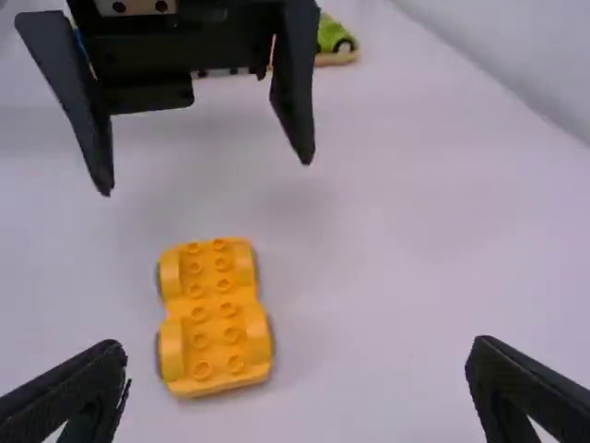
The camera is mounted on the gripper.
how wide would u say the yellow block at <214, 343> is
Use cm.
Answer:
5.3
